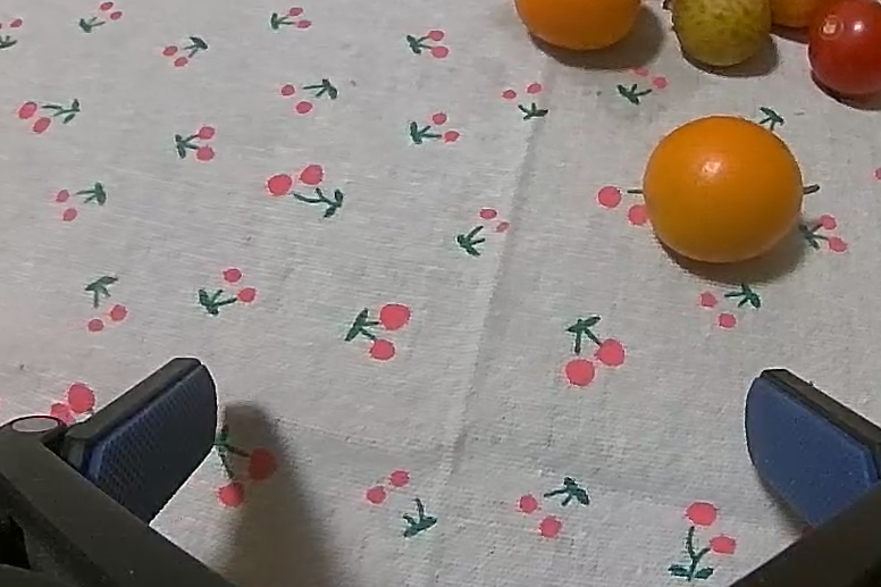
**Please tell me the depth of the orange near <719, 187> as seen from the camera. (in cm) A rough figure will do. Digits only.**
18

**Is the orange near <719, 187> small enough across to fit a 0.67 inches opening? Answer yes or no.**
no

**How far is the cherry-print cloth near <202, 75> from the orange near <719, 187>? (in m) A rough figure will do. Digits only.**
0.14

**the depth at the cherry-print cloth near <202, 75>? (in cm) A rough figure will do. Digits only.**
22

